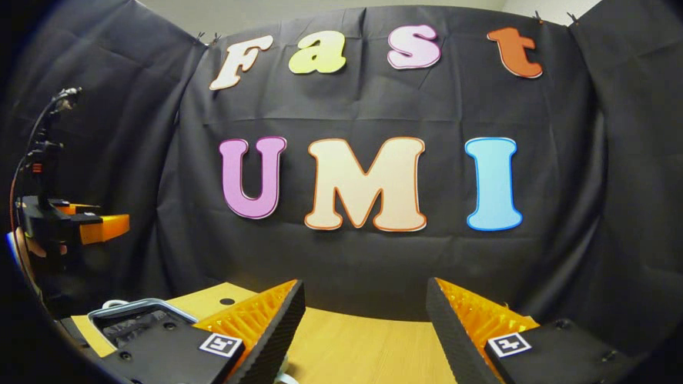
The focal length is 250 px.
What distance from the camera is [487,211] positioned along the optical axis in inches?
24.95

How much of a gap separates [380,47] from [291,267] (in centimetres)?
98.1

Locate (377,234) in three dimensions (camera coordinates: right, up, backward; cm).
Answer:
(10.8, -14.6, -73.3)

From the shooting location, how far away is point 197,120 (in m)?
1.004

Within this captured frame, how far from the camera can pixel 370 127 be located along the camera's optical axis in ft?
2.536

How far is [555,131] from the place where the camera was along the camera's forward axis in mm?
547

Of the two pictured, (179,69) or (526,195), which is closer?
(526,195)

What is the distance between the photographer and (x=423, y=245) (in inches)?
27.12

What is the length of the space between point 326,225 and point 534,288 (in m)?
0.751

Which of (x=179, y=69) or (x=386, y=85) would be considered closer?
(x=386, y=85)

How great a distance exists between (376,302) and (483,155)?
24.64 inches

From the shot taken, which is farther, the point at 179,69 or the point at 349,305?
the point at 179,69

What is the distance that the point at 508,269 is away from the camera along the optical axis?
594mm

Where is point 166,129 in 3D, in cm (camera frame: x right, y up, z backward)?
(-91.9, 34.2, -100.2)

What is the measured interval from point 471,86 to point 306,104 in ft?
1.937

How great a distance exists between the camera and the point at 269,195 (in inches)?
33.24

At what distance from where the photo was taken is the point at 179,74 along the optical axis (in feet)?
3.249

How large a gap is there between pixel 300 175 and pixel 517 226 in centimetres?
71.8

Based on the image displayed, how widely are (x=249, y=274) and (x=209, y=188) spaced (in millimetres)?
432

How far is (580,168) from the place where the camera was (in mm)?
505

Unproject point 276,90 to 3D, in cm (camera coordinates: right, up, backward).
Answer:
(-26.8, 45.1, -88.4)
